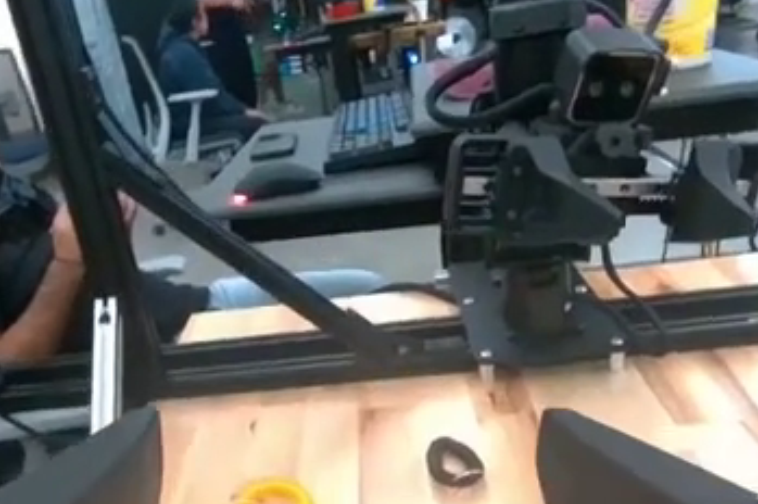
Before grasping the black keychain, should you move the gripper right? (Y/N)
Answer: Y
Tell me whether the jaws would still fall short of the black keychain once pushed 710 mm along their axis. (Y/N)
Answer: N
